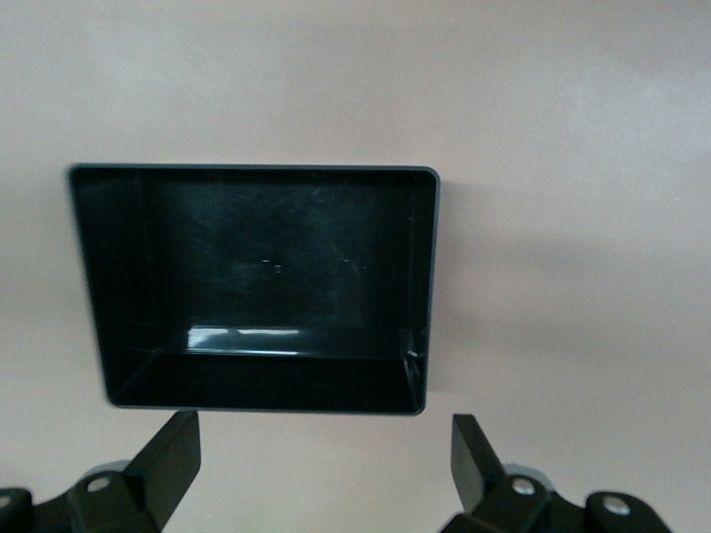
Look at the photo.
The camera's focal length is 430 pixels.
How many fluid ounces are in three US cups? There are 24 US fluid ounces in three US cups.
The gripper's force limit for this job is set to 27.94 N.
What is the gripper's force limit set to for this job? The gripper's force limit is set to 27.94 N.
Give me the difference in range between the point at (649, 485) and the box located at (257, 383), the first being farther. around 8.4 centimeters
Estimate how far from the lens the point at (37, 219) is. around 48.0 centimeters
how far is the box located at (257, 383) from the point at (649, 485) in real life around 51.3 centimeters
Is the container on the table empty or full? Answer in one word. Empty
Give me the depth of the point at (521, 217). around 46.2 centimeters
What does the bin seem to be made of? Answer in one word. Plastic
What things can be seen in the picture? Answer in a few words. A black rectangular bin and two gripper fingers.
